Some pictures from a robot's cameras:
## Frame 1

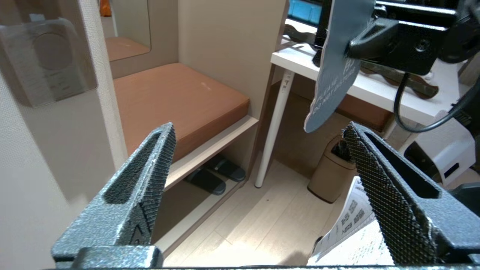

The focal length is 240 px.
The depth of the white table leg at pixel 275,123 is 1042 mm.
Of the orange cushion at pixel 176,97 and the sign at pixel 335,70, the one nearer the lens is the sign.
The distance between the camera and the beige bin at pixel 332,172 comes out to 1193 mm.
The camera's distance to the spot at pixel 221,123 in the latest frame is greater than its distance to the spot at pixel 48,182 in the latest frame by 602 mm.
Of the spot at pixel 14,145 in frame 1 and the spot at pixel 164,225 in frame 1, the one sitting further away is the spot at pixel 164,225 in frame 1.
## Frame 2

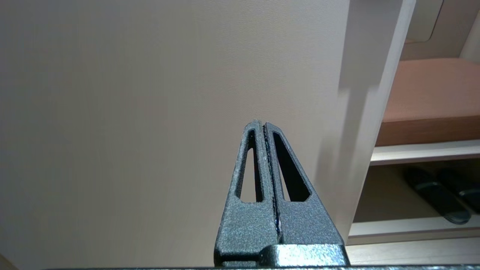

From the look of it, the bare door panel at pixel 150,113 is 444 mm from the camera.
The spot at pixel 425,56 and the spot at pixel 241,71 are 995 mm apart.
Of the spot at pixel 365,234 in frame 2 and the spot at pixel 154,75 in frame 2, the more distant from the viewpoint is the spot at pixel 365,234 in frame 2.
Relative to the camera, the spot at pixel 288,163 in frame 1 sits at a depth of 1478 mm.
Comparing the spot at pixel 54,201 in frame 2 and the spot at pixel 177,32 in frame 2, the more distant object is the spot at pixel 54,201 in frame 2.
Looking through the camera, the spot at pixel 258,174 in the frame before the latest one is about 1251 mm away.
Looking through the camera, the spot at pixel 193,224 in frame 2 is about 625 mm away.
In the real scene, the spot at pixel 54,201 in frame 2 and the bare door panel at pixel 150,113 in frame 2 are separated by 343 mm, point to point.
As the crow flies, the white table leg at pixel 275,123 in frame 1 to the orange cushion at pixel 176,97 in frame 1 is 421 mm.
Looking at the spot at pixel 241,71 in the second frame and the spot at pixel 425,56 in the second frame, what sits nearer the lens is the spot at pixel 241,71 in the second frame.
